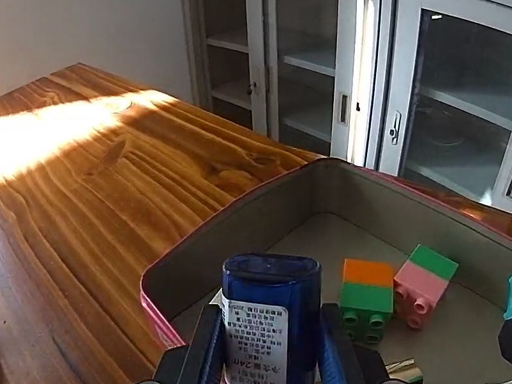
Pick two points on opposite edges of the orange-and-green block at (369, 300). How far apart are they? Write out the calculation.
Physical span ≈ 3.1 cm
Edges: (339, 298), (393, 303)
Apparent span = √((393 − 339)² + (303 − 298)²) = 54 px
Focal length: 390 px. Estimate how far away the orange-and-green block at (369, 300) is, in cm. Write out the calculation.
Distance from the camera = focal length × physical span ÷ apparent span = 390 × 3.1 ÷ 54 = 22.4 cm
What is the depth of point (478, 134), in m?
0.992
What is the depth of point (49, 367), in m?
0.213
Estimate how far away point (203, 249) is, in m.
0.235
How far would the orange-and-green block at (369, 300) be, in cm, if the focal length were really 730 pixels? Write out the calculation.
Distance from the camera = focal length × physical span ÷ apparent span = 730 × 3.1 ÷ 54 = 41.9 cm
